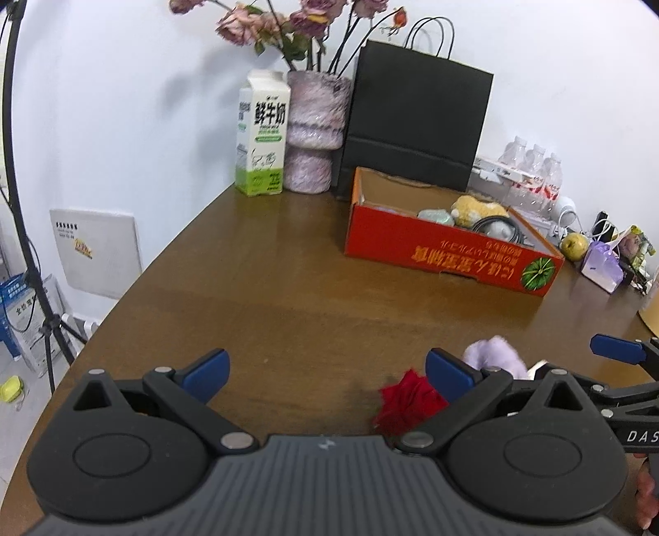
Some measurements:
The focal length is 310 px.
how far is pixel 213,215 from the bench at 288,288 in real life The direct distance between the bench at 288,288 and pixel 213,215 works out to 216 millimeters.
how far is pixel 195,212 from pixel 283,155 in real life The direct distance between pixel 283,155 and pixel 195,212 works out to 339 millimeters.
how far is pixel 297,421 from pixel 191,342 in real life The direct distance between pixel 191,342 and pixel 297,421 works out to 110 millimeters.
